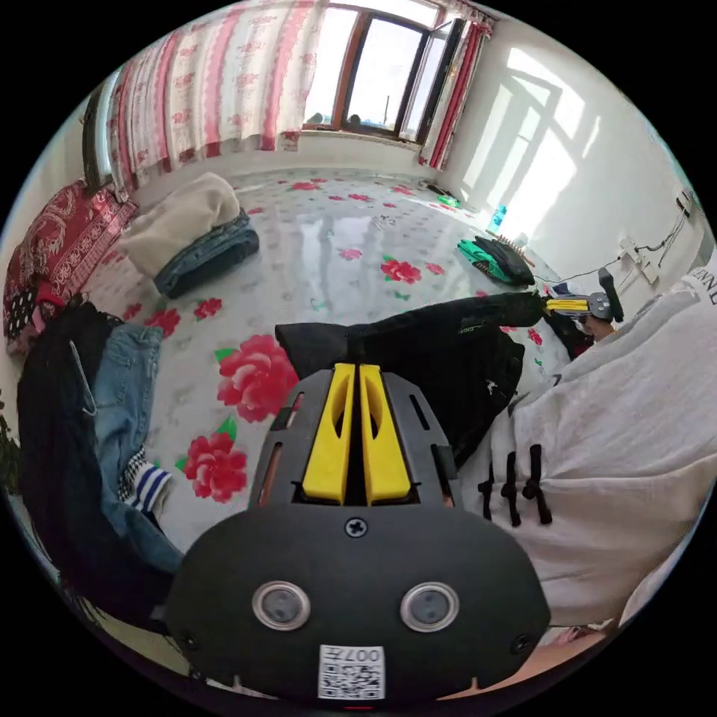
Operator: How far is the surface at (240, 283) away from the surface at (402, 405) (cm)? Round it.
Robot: Just about 54 centimetres.
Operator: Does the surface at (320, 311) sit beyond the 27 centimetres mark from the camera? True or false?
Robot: true
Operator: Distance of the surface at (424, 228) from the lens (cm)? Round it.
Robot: Estimated at 82 centimetres.
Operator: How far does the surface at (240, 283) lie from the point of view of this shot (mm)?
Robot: Approximately 457 millimetres.
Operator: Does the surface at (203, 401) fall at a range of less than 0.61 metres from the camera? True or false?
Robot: true
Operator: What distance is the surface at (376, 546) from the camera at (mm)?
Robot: 42 millimetres or so.
